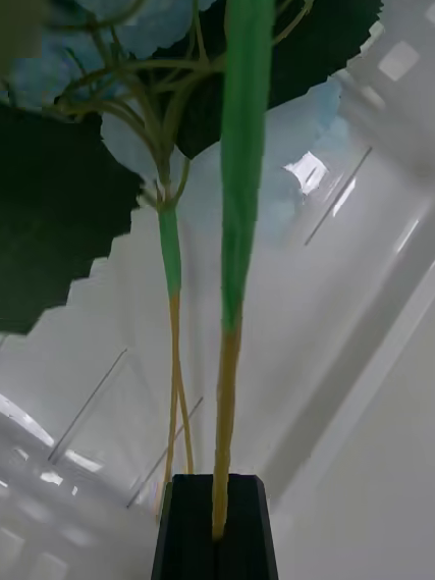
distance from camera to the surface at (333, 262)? approximately 23.9 cm
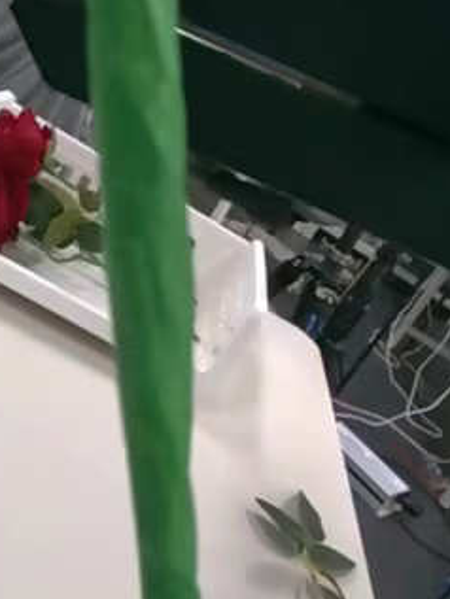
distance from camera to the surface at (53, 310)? approximately 71.6 cm
